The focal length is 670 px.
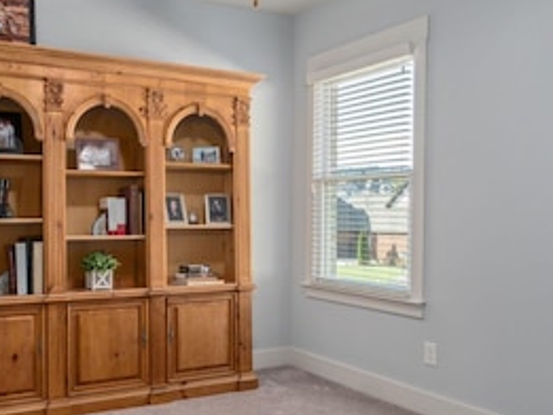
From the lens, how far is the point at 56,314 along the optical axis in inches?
139

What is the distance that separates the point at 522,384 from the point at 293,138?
2282 mm

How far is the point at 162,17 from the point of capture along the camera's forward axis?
439 cm

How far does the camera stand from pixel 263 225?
483 centimetres

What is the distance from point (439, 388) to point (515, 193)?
1133 mm

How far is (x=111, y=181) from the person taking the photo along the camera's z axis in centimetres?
410

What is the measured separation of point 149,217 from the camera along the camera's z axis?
3.93 meters

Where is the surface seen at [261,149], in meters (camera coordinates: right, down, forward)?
(-0.13, -0.41, 4.83)

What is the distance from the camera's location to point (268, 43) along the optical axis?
16.1 feet

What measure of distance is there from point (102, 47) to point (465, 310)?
2.60 metres

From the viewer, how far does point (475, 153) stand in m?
3.68

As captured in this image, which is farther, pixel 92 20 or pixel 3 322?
pixel 92 20

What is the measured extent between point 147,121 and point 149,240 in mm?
705

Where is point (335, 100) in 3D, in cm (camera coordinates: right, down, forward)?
(37, -72, 466)

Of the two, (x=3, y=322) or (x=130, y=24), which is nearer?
(x=3, y=322)

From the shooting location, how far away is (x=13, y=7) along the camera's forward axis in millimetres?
3758

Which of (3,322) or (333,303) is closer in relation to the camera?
(3,322)

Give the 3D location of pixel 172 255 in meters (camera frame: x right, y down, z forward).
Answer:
(-0.70, 0.32, 4.41)

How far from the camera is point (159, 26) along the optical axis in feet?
14.3

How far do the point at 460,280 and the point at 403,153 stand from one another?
2.77ft

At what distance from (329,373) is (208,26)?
248 centimetres
